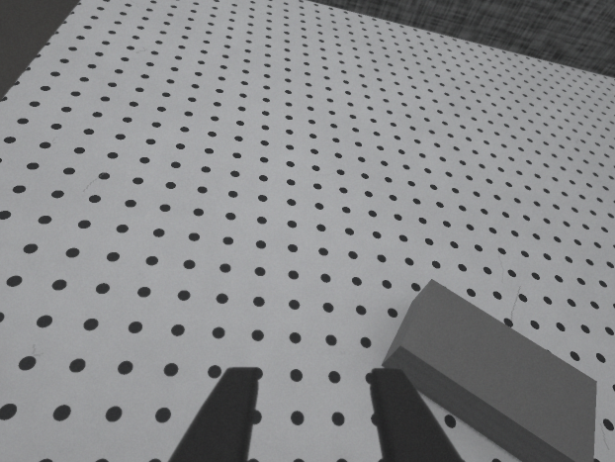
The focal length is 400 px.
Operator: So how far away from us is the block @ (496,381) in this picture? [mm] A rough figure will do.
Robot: Close to 150 millimetres.
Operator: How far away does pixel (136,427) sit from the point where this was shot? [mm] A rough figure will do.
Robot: 129 millimetres or so.
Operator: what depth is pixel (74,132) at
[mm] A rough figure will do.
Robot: It's roughly 206 millimetres from the lens.
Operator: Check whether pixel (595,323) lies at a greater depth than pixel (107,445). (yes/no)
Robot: yes
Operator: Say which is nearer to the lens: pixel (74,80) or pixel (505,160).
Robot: Pixel (74,80), by the look of it.
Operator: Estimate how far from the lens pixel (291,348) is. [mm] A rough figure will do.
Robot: It's roughly 159 millimetres from the lens.
